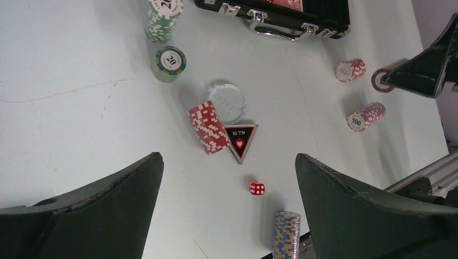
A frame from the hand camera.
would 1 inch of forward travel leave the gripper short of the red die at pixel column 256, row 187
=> yes
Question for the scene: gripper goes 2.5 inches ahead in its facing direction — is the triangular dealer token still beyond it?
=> yes
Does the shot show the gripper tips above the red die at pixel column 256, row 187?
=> yes
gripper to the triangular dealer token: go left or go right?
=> right
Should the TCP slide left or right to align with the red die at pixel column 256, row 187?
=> right
